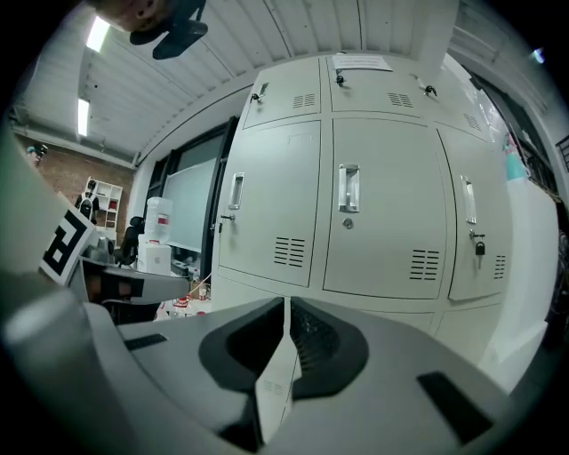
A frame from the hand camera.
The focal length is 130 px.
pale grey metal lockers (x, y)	x=372, y=213
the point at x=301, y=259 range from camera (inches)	10.8
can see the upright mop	no
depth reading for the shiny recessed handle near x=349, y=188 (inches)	10.0
